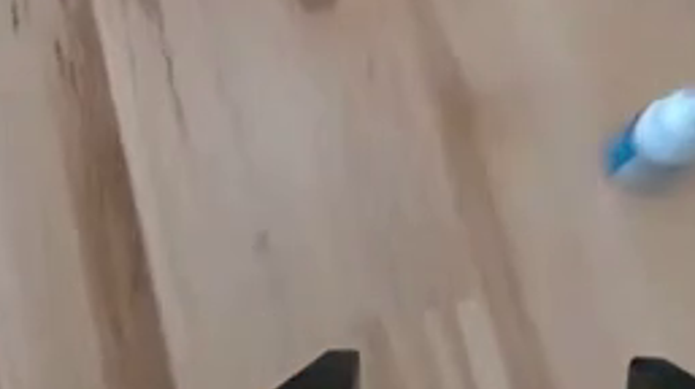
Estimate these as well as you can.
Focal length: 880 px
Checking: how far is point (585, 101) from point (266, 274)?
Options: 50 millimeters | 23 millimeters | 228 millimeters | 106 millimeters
106 millimeters
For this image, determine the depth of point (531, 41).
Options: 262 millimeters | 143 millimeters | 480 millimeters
262 millimeters
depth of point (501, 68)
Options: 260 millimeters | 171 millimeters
260 millimeters
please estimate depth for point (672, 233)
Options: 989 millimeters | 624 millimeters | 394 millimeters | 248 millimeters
248 millimeters
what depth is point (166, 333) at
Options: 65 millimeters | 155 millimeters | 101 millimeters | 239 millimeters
239 millimeters
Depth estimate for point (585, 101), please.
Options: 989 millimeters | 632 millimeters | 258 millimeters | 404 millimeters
258 millimeters
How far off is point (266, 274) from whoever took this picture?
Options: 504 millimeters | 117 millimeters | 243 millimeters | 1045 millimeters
243 millimeters
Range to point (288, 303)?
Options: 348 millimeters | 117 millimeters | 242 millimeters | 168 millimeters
242 millimeters
